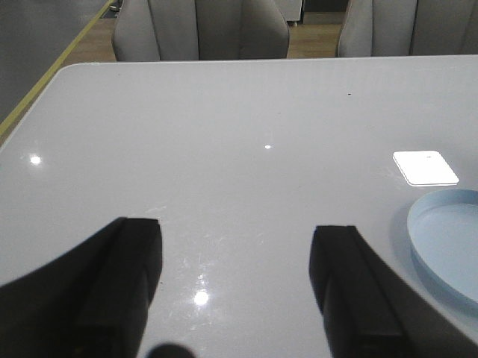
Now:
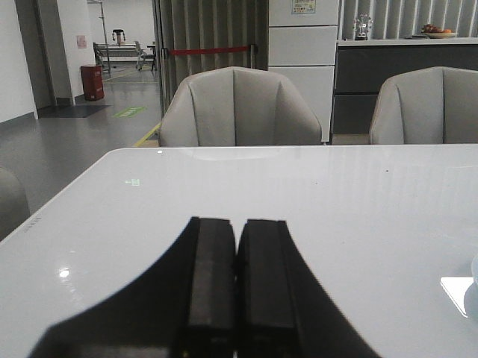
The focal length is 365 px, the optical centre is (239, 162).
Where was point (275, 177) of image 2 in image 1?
[239, 105]
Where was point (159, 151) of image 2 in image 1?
[114, 70]
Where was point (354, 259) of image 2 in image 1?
[307, 204]
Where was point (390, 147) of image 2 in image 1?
[356, 61]
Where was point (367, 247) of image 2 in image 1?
[320, 191]
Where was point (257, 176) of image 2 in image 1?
[220, 103]
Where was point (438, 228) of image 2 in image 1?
[387, 167]
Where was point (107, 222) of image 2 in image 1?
[70, 167]
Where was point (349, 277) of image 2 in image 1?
[302, 225]
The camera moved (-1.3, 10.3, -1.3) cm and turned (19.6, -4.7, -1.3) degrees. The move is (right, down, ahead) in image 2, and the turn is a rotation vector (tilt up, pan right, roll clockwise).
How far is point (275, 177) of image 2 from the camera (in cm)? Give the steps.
Match in image 1: (239, 105)
Lens distortion: small
With the camera's turn undone = (239, 105) rotated by (-19.6, 4.7, 1.3) degrees = (269, 232)
Disparity in y = 232 - 177 = 55 px
Pixels from centre = 232 - 162 = 70 px
Depth = (focal length × move down - pixels from centre × move ahead) / disparity = (365 × 10.3 - 70 × (-1.3)) / 55 = (3759.5 - (-91)) / 55 = 3850.5 / 55 = 70.0 cm
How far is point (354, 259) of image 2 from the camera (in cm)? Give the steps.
Match in image 1: (307, 204)
Lens distortion: small
With the camera's turn undone = (307, 204) rotated by (-19.6, 4.7, 1.3) degrees = (345, 346)
Disparity in y = 346 - 259 = 87 px
Pixels from centre = 346 - 162 = 184 px
Depth = (focal length × move down - pixels from centre × move ahead) / disparity = (365 × 10.3 - 184 × (-1.3)) / 87 = (3759.5 - (-239.2)) / 87 = 3998.7 / 87 = 46.0 cm
